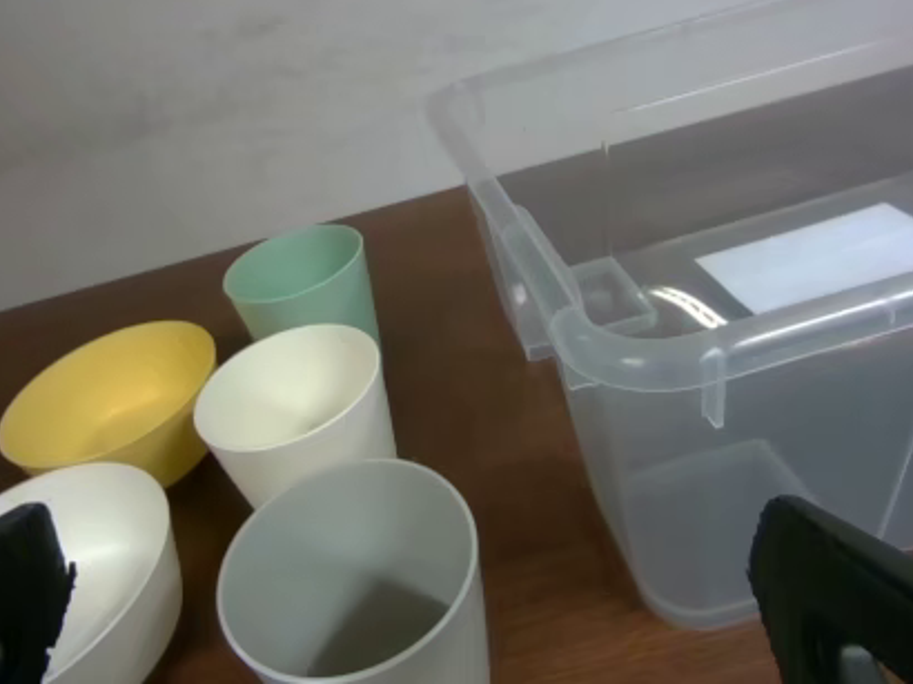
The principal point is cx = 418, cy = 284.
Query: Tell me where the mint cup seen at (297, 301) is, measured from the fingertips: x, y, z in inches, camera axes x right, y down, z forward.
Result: (-2.2, -1.0, 9.7)
